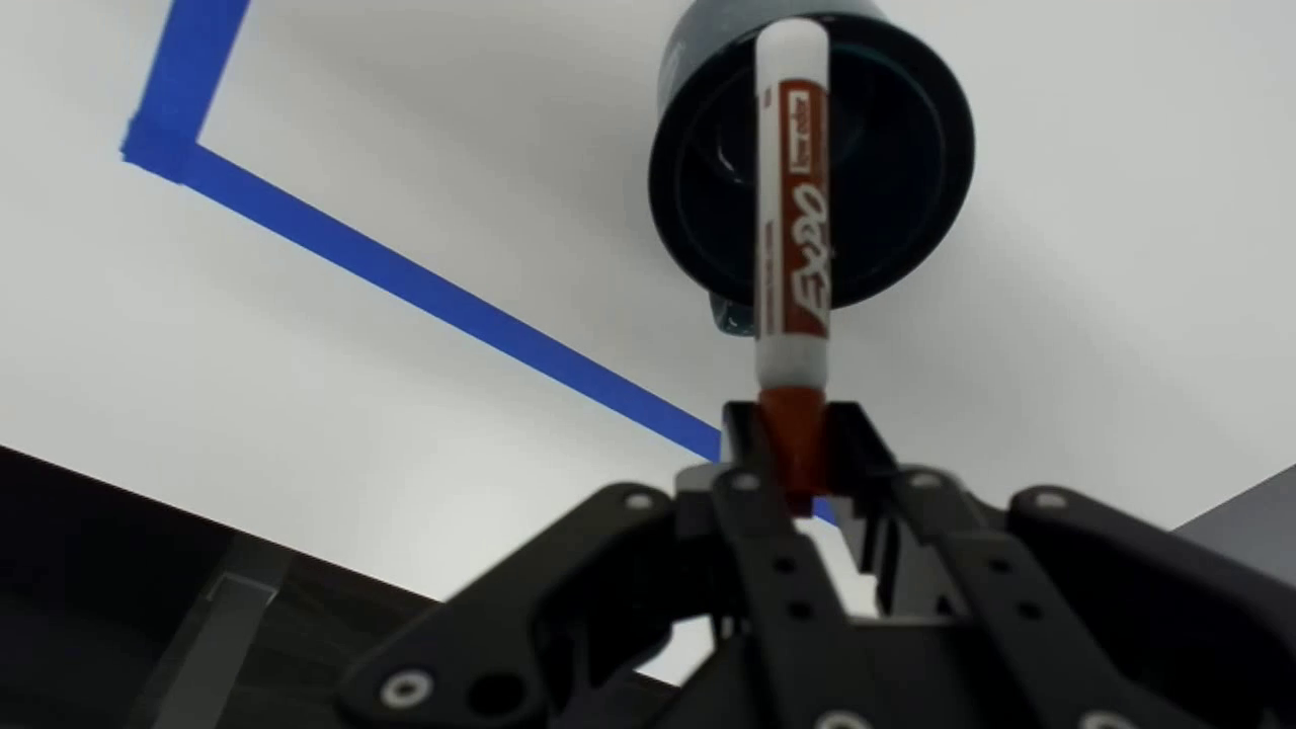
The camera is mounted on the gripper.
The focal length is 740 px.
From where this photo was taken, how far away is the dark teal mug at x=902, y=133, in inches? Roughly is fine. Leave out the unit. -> 10
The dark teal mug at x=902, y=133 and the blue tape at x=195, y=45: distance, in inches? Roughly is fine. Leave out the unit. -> 11
